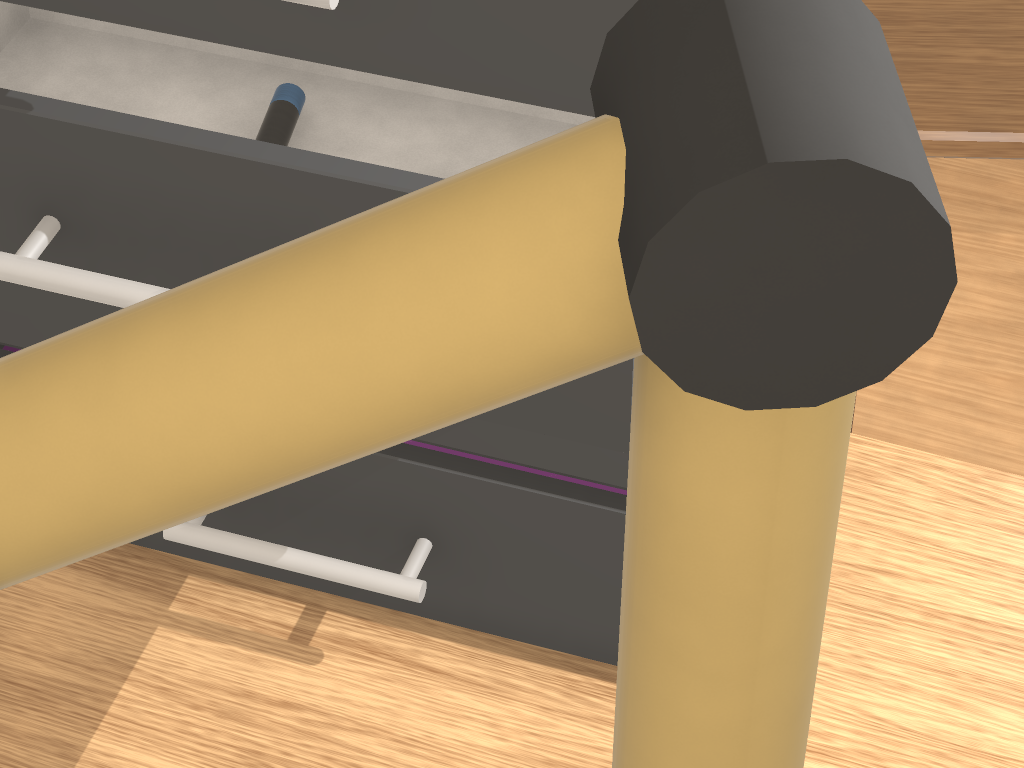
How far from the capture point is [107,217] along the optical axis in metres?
0.943

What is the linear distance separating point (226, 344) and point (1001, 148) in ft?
5.261

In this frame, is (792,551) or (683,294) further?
(792,551)

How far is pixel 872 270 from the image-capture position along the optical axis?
62.8cm

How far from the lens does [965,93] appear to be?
2.225 metres

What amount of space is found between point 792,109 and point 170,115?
0.535 metres

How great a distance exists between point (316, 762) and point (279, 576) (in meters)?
0.110

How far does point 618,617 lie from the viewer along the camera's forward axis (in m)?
1.156

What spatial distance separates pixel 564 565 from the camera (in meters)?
1.145

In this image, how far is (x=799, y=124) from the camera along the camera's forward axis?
2.009 feet

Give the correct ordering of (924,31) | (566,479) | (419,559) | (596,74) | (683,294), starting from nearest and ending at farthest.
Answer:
(683,294)
(596,74)
(419,559)
(566,479)
(924,31)

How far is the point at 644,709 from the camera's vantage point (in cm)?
78.6

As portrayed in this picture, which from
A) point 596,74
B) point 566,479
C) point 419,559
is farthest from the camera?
point 566,479

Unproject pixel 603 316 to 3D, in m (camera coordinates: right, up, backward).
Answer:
(0.025, 0.018, -0.655)

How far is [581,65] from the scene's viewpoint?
876 millimetres

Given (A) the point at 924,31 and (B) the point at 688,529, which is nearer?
(B) the point at 688,529

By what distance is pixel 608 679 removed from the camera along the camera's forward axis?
119.2 centimetres

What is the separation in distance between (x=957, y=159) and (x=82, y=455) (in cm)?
232.3

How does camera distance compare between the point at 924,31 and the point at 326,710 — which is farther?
the point at 924,31

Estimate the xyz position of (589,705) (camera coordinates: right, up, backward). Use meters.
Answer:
(0.038, -0.158, -1.180)

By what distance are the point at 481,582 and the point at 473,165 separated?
220 mm

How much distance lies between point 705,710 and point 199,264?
0.974 feet

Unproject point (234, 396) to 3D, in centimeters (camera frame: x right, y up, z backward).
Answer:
(-7.9, -0.4, -68.3)
